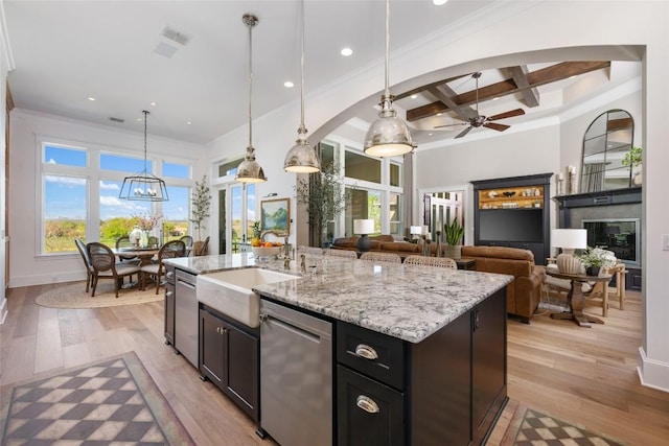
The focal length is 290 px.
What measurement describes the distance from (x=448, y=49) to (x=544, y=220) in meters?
5.40

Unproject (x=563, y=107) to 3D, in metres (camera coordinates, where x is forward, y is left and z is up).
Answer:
(6.31, -4.95, 2.50)

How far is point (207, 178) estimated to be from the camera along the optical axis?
819 cm

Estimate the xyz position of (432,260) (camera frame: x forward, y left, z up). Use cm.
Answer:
(298, -100, -38)

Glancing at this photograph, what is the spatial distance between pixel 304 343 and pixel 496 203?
25.3 ft

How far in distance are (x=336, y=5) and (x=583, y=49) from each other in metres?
2.35

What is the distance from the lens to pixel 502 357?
2.06 m

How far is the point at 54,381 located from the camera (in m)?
2.39

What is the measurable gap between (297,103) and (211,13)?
2.31 metres

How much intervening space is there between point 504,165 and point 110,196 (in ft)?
31.8

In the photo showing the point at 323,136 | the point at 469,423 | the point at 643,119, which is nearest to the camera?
the point at 469,423

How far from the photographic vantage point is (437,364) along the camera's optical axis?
50.0 inches

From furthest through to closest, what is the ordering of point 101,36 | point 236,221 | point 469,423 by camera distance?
point 236,221
point 101,36
point 469,423

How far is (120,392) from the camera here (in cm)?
226

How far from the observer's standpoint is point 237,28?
335 cm

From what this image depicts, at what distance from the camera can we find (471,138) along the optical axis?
806 centimetres

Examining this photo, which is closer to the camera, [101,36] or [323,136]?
[101,36]

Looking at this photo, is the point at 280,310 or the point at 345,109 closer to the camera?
the point at 280,310

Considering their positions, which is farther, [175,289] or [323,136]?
[323,136]

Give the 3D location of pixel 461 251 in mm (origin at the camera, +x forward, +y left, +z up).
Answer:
(4117, -1786, -397)

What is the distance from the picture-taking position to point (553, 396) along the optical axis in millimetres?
2201

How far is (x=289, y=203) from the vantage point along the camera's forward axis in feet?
17.5

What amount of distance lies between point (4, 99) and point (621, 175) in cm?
1004
